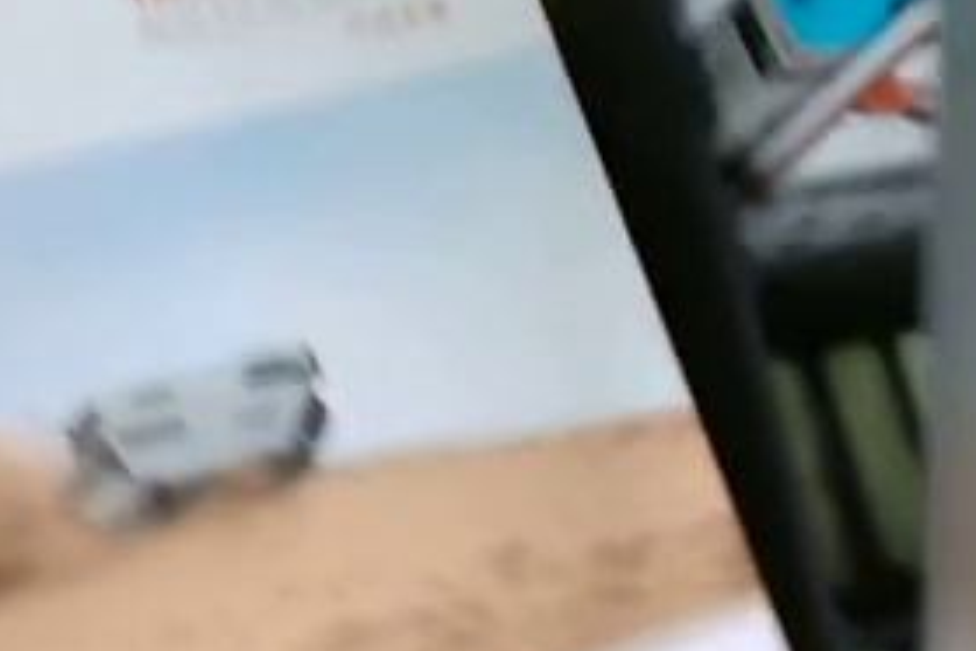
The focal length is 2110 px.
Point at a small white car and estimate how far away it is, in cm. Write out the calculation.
Location: (159, 442)
Edges: (77, 472), (323, 401)
Size in the image = sqrt((323 - 77)^2 + (472 - 401)^2) = 256 px
Real size: about 5.0 cm
Depth = focal length * real size / size in the image = 2110 * 5.0 / 256 = 41.2 cm
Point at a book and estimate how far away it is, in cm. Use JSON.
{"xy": [141, 565], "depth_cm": 39.0}
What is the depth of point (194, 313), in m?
0.406
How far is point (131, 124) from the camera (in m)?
0.411
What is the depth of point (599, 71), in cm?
47.8
